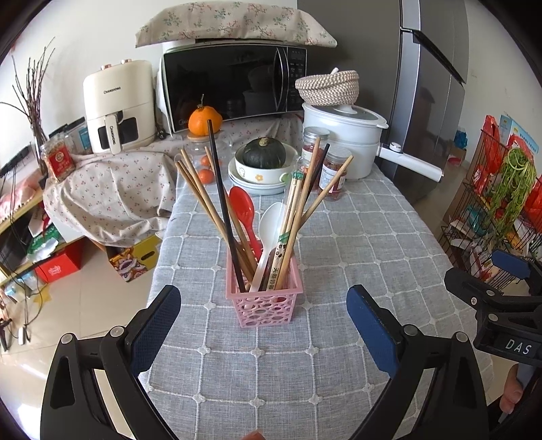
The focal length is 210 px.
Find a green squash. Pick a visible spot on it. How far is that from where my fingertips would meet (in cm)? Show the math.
Where the fingertips would meet: pixel (264, 282), depth ~ 13.1 cm
Green squash: pixel (264, 153), depth ~ 43.5 cm
Forward = object depth - fingertip depth = 43.5 - 13.1 = 30.4 cm
Right of the fingertips ~ -0.1 cm
Down from the fingertips ~ -19.9 cm
Distance = sqrt(forward**2 + right**2 + down**2) = sqrt(30.4**2 + (-0.1)**2 + (-19.9)**2) = 36.3 cm
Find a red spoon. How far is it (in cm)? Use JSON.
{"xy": [241, 202], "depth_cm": 23.9}
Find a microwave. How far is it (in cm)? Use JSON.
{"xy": [241, 78], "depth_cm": 49.7}
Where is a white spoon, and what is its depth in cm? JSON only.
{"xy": [268, 229], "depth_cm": 24.1}
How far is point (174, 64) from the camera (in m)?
0.375
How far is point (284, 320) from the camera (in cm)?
26.0
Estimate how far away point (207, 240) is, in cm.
37.8
